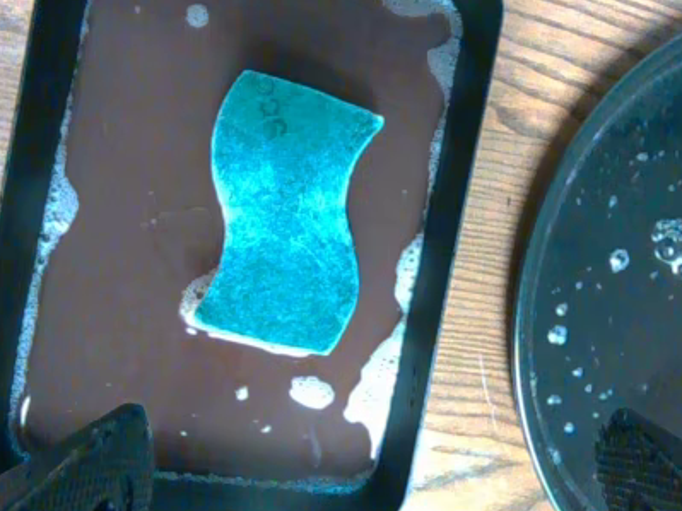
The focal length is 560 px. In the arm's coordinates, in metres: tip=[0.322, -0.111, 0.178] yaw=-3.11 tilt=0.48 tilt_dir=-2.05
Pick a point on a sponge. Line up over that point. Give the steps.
Sponge: at (282, 212)
Spot straight below the gripper: (284, 300)
Gap right in the image ≈ -0.001 m
Gap up in the image ≈ 0.040 m
Image right, in the arm's axes = (cos(yaw), sin(yaw)) = (cos(-3.11), sin(-3.11)) = (-1.000, -0.032)
Image up, in the arm's axes = (-sin(yaw), cos(yaw)) = (0.032, -1.000)
Move = gap right × image right + gap up × image up = -0.001 × (-1.000, -0.032) + 0.040 × (0.032, -1.000) = (0.002, -0.040) m
Target = tip + move = (0.322, -0.111) + (0.002, -0.040) = (0.324, -0.151) m
Distance to move = √(0.002² + (-0.040)²) = 0.040 m
Already lined up (within 0.02 m)? 0.040 ≥ 0.02, so no
